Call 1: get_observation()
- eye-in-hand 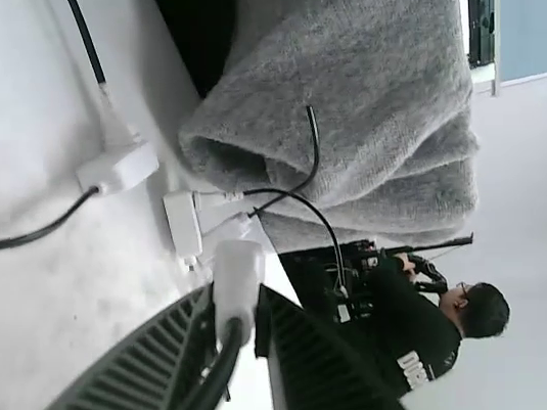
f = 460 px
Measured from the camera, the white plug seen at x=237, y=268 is 12.6 centimeters away.
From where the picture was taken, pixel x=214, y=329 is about 12.0 centimeters away.
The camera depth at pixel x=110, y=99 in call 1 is 25.4 centimeters.
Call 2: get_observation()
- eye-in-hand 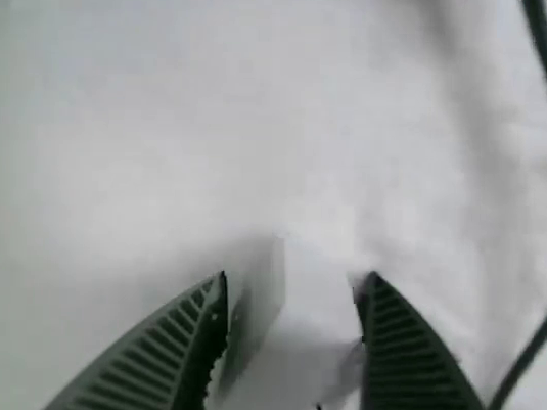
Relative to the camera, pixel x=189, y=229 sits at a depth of 11.4 centimeters.
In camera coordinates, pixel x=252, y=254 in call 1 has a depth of 12.8 centimeters.
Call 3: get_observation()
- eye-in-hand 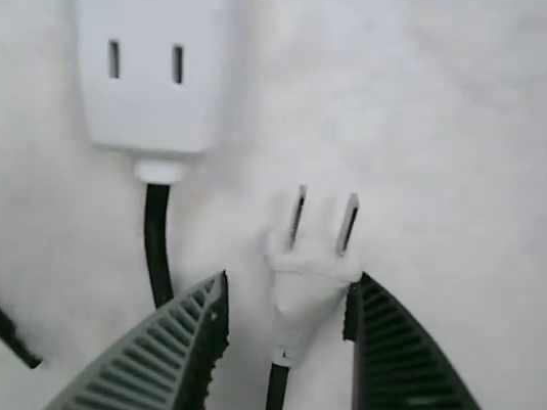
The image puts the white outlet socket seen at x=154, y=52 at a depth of 10.3 centimeters.
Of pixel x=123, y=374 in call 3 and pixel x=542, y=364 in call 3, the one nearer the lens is pixel x=123, y=374 in call 3.
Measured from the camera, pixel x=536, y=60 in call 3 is 11.0 centimeters away.
